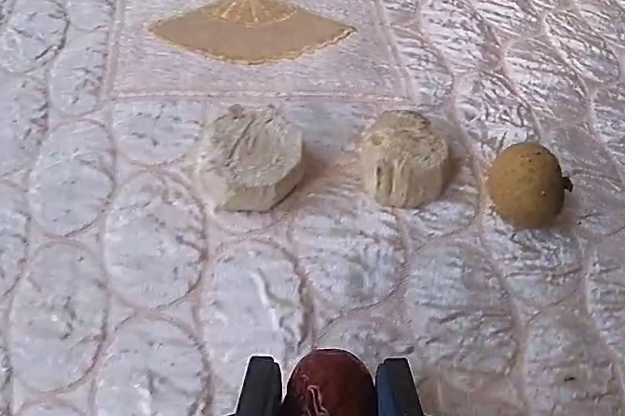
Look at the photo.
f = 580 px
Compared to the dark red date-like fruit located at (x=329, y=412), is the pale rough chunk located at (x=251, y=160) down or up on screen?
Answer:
Up
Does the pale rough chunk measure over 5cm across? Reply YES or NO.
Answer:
NO
